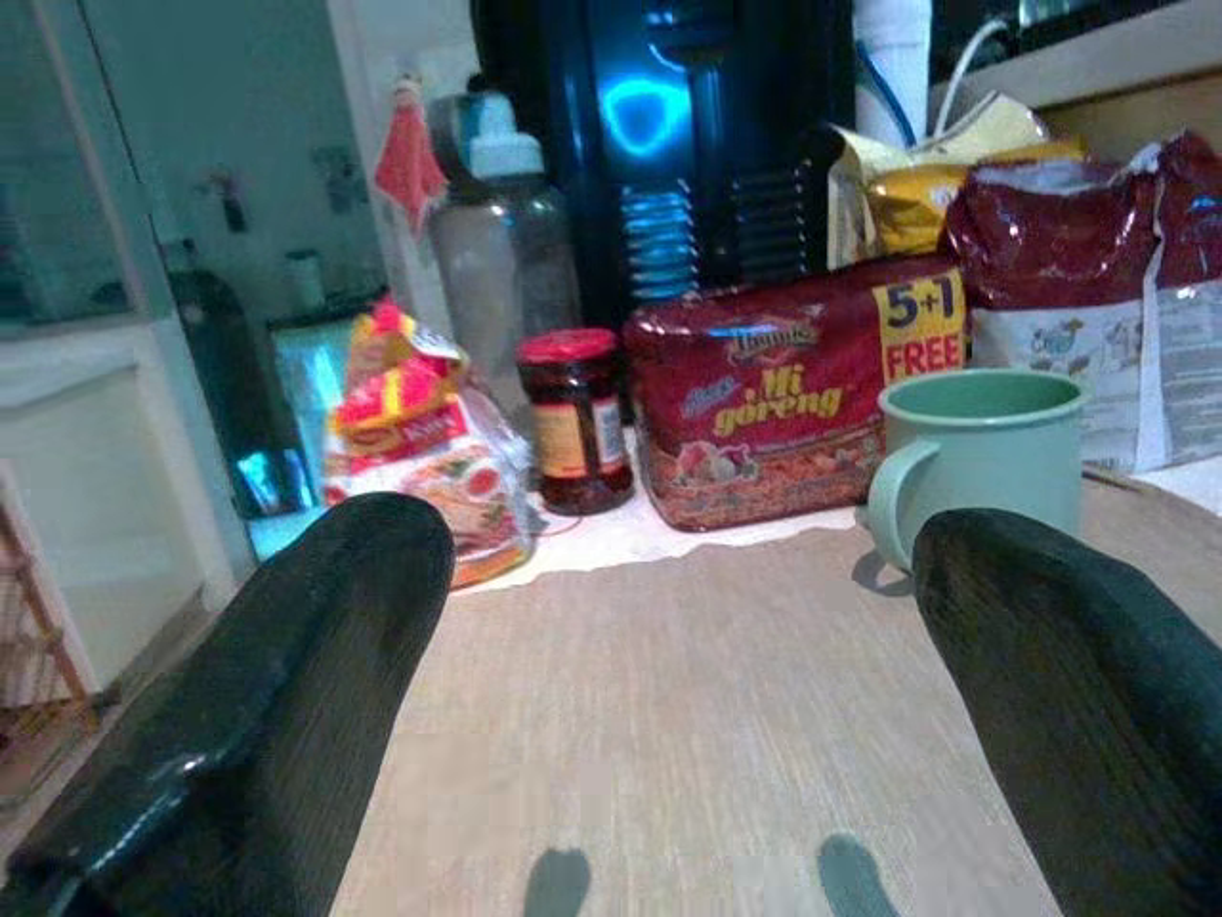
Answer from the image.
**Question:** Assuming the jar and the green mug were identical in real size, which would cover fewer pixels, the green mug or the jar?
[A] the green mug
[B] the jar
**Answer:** B

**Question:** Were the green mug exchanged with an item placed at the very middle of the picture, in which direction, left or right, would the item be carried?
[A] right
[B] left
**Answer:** A

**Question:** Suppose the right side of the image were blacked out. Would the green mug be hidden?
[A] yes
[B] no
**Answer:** A

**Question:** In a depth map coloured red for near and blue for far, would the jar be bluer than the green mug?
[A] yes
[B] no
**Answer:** A

